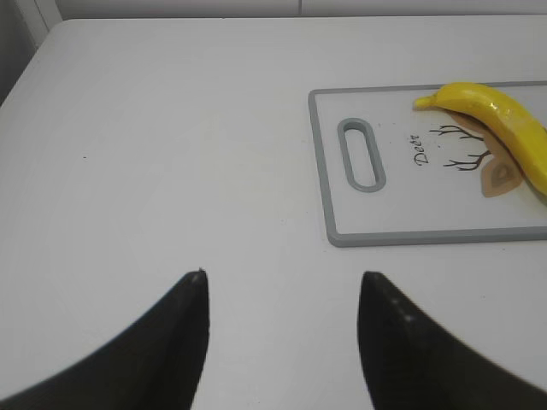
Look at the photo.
### If the gripper were to line up with the banana at x=521, y=132, would it shift left or right?
right

### how far forward along the tool axis is the banana at x=521, y=132 relative to the finger tips
Roughly is fine.
about 331 mm

